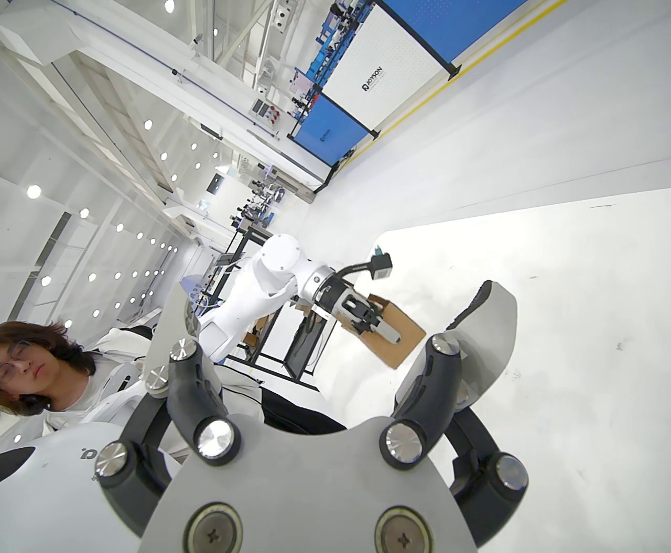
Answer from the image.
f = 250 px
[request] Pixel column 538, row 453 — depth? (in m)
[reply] around 0.30 metres
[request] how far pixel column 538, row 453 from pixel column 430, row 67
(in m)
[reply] around 3.76 metres
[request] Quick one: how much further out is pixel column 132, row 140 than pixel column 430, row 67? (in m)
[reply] around 1.77 metres
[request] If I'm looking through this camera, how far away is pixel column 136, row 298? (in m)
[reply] around 5.47 metres
